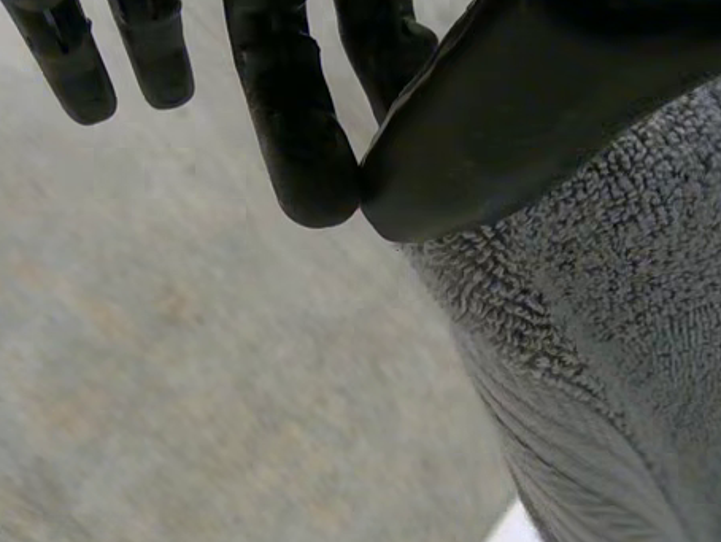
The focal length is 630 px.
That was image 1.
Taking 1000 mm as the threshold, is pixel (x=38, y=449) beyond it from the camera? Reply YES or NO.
NO

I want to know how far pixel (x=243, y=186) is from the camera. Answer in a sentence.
The image puts pixel (x=243, y=186) at a depth of 655 mm.

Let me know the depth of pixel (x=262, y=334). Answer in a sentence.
From the viewpoint of this photo, pixel (x=262, y=334) is 636 mm away.

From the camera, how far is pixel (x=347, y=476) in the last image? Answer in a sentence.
The estimated depth of pixel (x=347, y=476) in the last image from the camera is 633 mm.

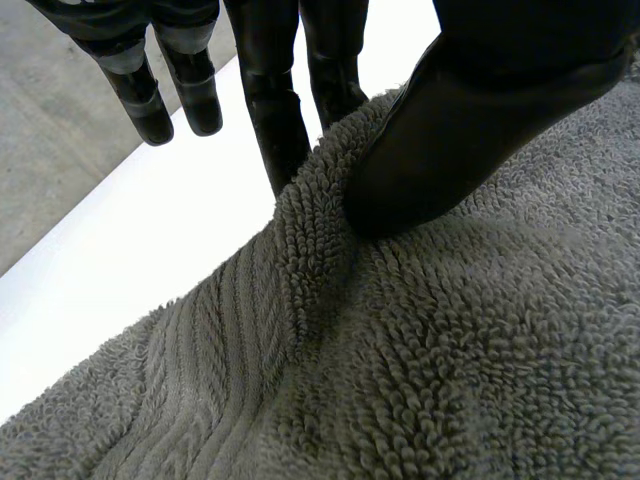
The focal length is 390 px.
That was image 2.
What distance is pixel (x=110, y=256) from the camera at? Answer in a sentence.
Pixel (x=110, y=256) lies at roughly 410 mm from the camera.

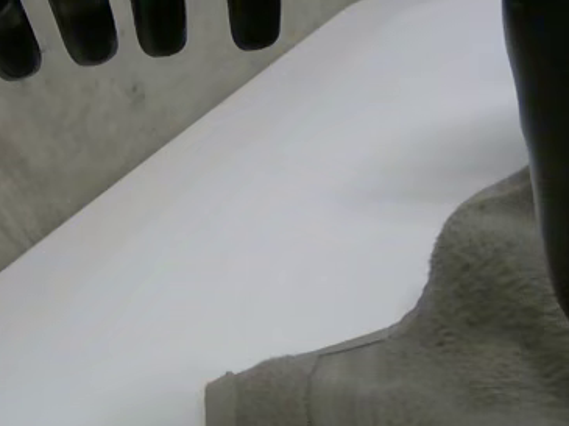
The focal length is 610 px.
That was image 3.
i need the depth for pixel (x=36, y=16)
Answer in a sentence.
Pixel (x=36, y=16) appears at a camera distance of 662 mm.

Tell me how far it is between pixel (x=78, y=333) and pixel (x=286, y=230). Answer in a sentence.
Measured in 3D, the distance from pixel (x=78, y=333) to pixel (x=286, y=230) is 176 mm.

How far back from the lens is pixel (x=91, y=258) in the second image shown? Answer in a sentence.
Pixel (x=91, y=258) in the second image shown is at a depth of 430 mm.

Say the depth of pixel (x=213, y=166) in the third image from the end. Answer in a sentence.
From the lens, pixel (x=213, y=166) in the third image from the end is about 652 mm away.

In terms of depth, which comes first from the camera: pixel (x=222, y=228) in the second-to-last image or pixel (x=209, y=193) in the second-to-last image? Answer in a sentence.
Of pixel (x=222, y=228) in the second-to-last image and pixel (x=209, y=193) in the second-to-last image, the one in front from the camera's view is pixel (x=222, y=228) in the second-to-last image.

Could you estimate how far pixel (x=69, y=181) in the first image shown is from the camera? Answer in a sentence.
The camera is separated from pixel (x=69, y=181) in the first image shown by 618 mm.

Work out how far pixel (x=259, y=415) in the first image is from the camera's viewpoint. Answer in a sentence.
The depth of pixel (x=259, y=415) in the first image is 623 mm.

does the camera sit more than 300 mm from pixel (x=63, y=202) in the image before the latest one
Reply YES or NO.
YES

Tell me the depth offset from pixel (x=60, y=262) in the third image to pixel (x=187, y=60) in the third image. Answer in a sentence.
Taking pixel (x=60, y=262) in the third image as the reference, pixel (x=187, y=60) in the third image is farther away by 204 mm.

